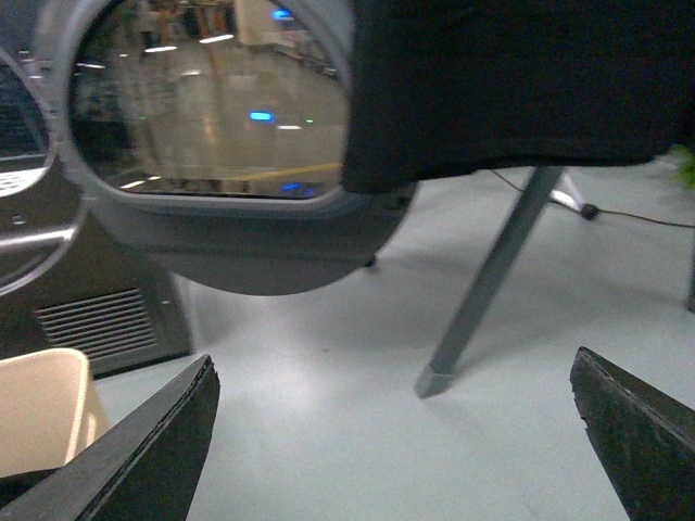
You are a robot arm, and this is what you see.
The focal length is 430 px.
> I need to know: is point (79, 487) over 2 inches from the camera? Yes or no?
Yes.
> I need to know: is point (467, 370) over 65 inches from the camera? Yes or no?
No.
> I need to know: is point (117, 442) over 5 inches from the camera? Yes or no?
No.
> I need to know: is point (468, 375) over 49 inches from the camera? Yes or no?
No.
